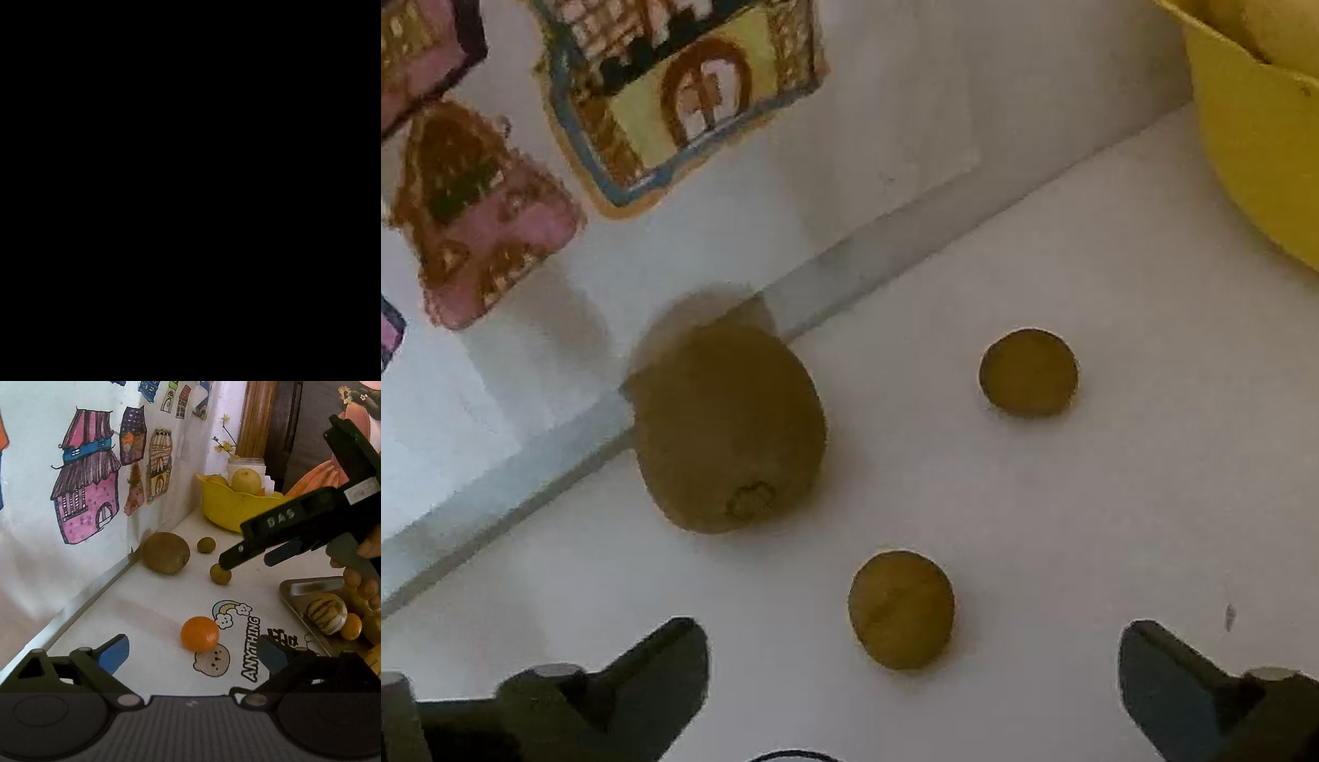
<question>If you measured straight from the surface at (747, 400) to the surface at (658, 483) with a ruler, what would you get?</question>
<answer>3.7 cm.</answer>
<question>For the surface at (1252, 180) and the surface at (483, 280), which is farther from the camera?</question>
<answer>The surface at (1252, 180).</answer>
<question>Find the depth of the surface at (695, 539).</question>
<answer>23.8 cm.</answer>
